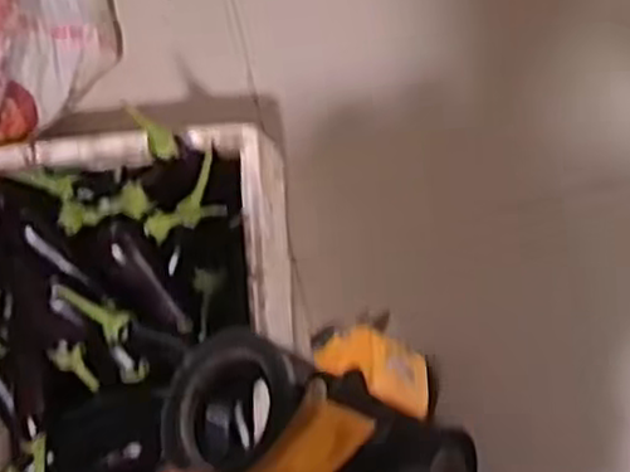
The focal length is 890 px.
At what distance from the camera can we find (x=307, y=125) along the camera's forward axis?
4.796ft

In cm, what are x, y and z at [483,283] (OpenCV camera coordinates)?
(27.5, 7.8, 144.2)

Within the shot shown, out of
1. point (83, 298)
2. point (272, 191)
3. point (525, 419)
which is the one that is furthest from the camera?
point (525, 419)

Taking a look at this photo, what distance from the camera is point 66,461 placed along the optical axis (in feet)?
3.949

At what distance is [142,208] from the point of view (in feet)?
3.909

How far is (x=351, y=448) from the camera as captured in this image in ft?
1.853

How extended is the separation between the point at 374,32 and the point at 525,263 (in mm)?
451

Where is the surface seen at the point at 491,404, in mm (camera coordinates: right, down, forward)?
(283, 270, 1417)

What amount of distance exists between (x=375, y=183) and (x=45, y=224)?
1.756ft

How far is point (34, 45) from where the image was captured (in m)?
1.290

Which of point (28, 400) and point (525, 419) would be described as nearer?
point (28, 400)

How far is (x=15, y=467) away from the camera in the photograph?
119.2 cm

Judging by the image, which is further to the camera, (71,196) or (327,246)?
(327,246)

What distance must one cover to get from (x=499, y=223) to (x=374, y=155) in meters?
0.234

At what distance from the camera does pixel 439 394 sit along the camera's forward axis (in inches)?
56.28

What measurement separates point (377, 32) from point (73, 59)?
1.599ft

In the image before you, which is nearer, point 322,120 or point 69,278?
point 69,278

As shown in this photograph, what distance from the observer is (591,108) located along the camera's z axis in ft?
4.581

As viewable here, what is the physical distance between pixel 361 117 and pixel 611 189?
0.416 m

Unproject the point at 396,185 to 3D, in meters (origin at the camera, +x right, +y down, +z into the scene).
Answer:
(0.135, -0.083, 1.459)

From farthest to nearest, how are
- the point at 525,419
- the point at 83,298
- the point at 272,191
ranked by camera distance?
the point at 525,419 > the point at 272,191 > the point at 83,298

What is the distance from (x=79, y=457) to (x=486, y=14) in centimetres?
91.7

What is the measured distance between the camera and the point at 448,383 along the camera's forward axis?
143.5 centimetres
